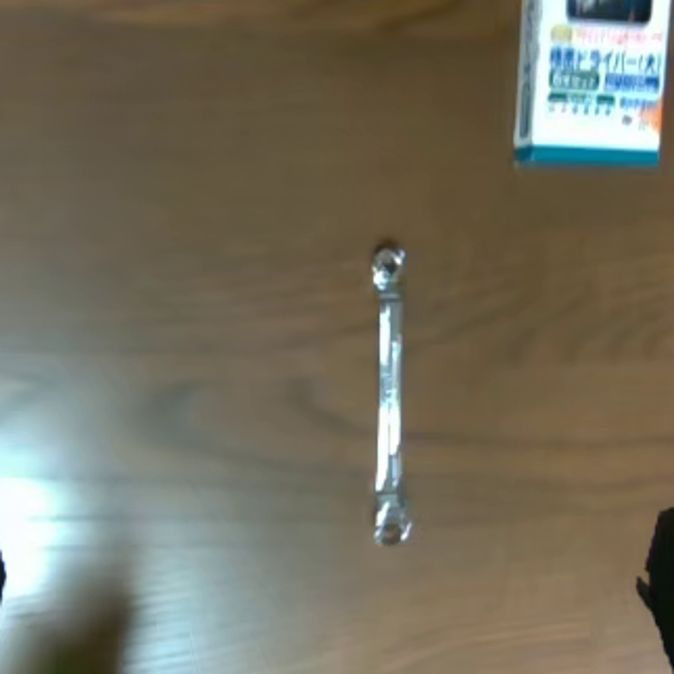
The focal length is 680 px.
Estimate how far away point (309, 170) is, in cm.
35.4
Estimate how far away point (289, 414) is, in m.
0.371
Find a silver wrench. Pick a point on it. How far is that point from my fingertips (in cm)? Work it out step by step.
Where the fingertips would meet: at (315, 565), depth ≈ 9.5 cm
Silver wrench: at (391, 495), depth ≈ 38.6 cm
Ahead = object depth − fingertip depth = 38.6 − 9.5 = 29.1 cm
Right of the fingertips ≈ 4.2 cm
Down from the fingertips ≈ 6.7 cm
Distance = √(ahead² + right² + down²) = √(29.1² + 4.2² + 6.7²) = 30.2 cm
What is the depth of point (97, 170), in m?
0.335
